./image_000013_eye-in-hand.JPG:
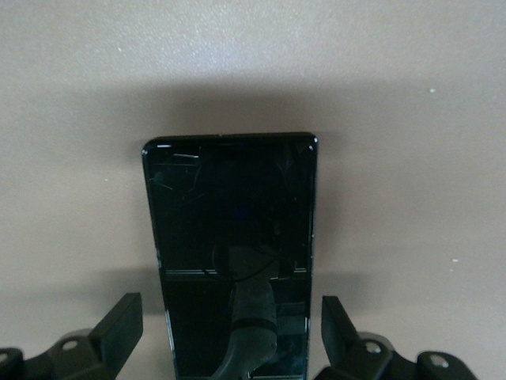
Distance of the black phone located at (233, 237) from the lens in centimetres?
Somewhere near 13.2cm.
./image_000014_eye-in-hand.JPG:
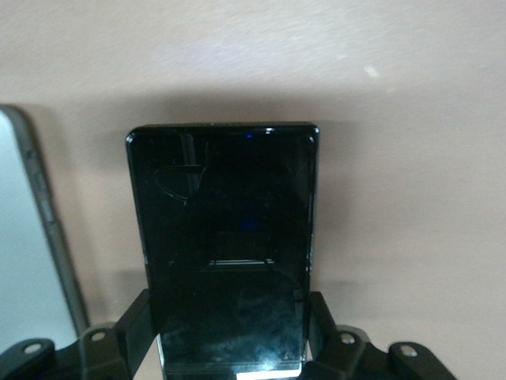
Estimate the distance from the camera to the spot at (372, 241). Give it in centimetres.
Approximately 14.0cm.
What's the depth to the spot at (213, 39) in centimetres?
11.5cm.
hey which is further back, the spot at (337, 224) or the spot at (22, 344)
The spot at (337, 224), I'd say.
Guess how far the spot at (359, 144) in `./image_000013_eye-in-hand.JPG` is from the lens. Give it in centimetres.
Depth: 13.1cm.
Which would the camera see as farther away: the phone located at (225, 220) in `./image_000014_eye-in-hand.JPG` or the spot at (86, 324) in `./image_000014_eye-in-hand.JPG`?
The spot at (86, 324) in `./image_000014_eye-in-hand.JPG`, by depth.
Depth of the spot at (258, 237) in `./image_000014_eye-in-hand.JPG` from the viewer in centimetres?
It's about 12.2cm away.
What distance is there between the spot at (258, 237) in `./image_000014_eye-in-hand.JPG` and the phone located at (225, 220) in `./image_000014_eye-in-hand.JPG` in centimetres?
Straight line: 1.5cm.
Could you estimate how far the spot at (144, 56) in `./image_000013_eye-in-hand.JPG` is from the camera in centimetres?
Its depth is about 11.6cm.
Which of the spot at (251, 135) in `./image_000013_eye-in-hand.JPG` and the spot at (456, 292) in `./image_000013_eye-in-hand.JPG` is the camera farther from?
The spot at (456, 292) in `./image_000013_eye-in-hand.JPG` is the farther one.
